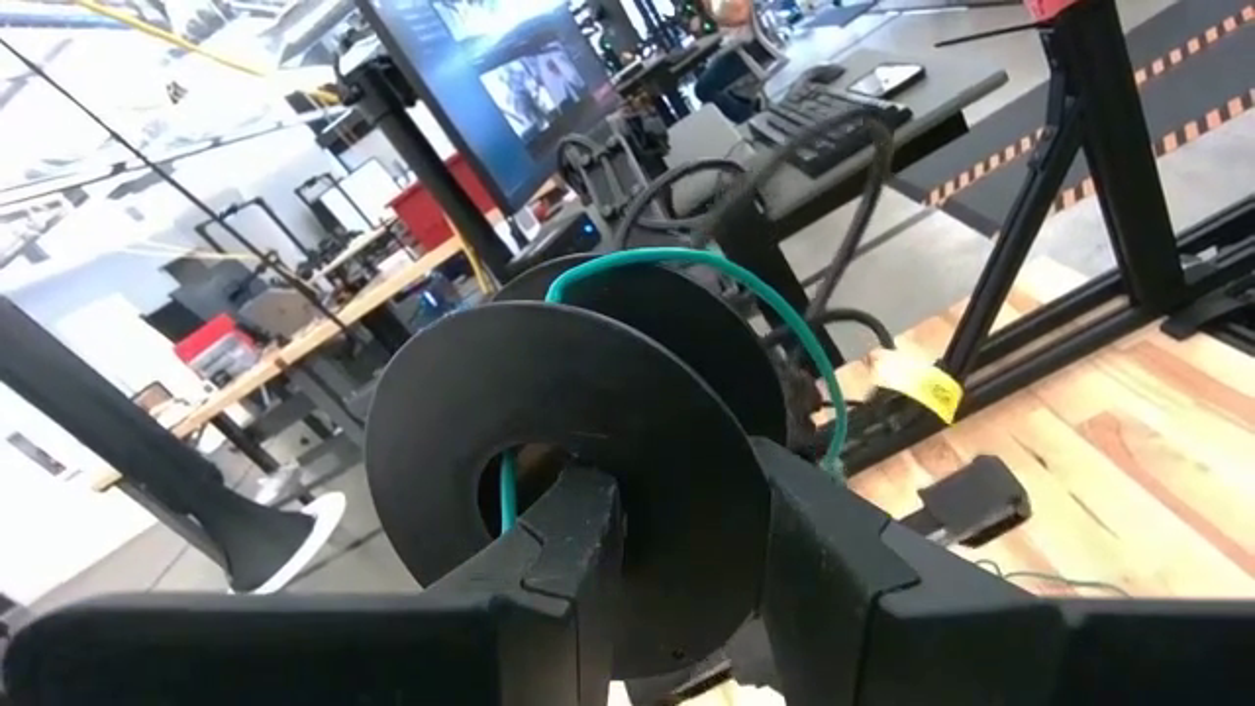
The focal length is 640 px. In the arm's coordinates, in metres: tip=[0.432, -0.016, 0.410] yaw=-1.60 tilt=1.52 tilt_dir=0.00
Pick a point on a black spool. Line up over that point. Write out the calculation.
Black spool: pixel (677, 471)
Where the gripper would land: below the image
Gap right in the image ≈ 0.004 m
Gap up in the image ≈ -0.019 m, after correcting for the viewing angle (in raw pixels, the point is above the landing spot)
Image right, in the arm's axes = (cos(yaw), sin(yaw)) = (cos(-1.60), sin(-1.60)) = (-0.029, -1.000)
Image up, in the arm's axes = (-sin(yaw), cos(yaw)) = (1.000, -0.029)
Move = gap right × image right + gap up × image up = 0.004 × (-0.029, -1.000) + (-0.019) × (1.000, -0.029) = (-0.019, -0.003) m
Goal = tip + move = (0.432, -0.016) + (-0.019, -0.003) = (0.413, -0.019) m
Distance to move = √((-0.019)² + (-0.003)²) = 0.019 m
Lined up already (within 0.02 m)? 0.019 < 0.02, so yes
